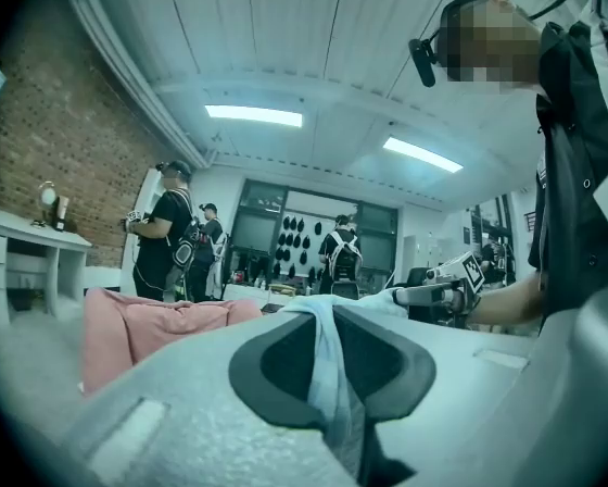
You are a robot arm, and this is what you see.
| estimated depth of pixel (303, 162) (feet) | 9.4 |
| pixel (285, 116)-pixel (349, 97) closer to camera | pixel (349, 97) |
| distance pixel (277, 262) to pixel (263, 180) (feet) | 5.7 |
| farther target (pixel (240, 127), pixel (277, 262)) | pixel (277, 262) |
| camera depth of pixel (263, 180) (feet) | 10.9 |
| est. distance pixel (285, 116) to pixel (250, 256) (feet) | 8.2 |
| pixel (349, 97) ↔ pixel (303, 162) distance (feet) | 5.6 |
